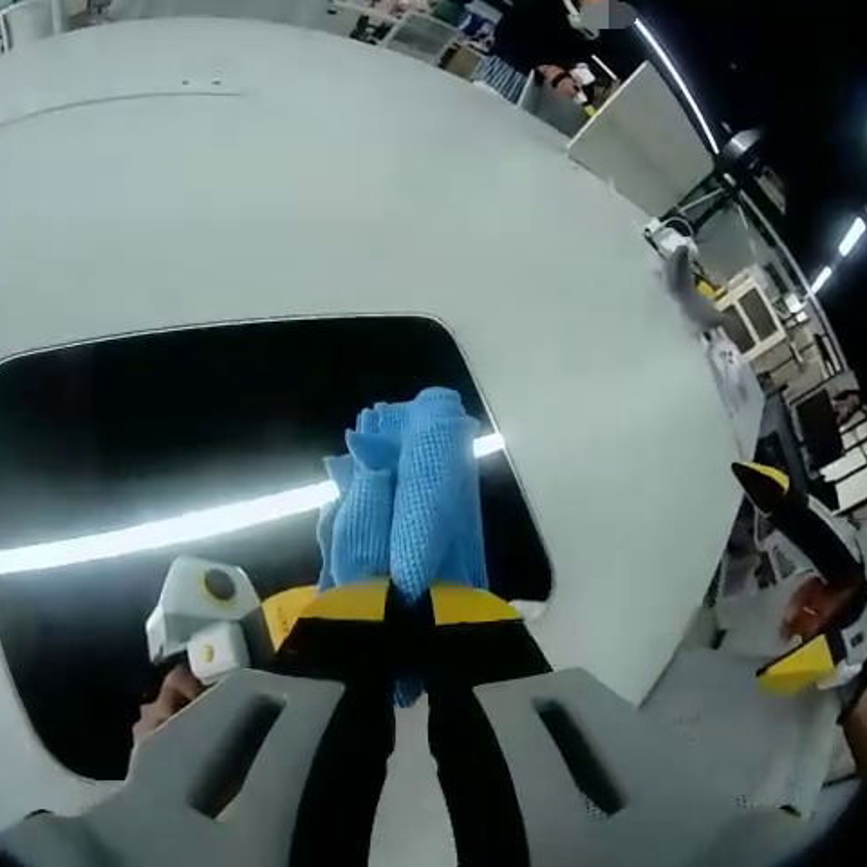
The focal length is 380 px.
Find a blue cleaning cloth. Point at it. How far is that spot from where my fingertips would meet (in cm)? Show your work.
Where the fingertips would meet: at (392, 576), depth ≈ 12.4 cm
Blue cleaning cloth: at (403, 522), depth ≈ 12.2 cm
Ahead = object depth − fingertip depth = 12.2 − 12.4 = -0.2 cm
Right of the fingertips ≈ 0.4 cm
Down from the fingertips ≈ -2.0 cm
Straight-line distance = √(ahead² + right² + down²) = √((-0.2)² + 0.4² + (-2.0)²) = 2.0 cm
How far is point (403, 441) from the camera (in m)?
0.144
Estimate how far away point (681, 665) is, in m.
0.182
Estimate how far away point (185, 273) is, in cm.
14.8
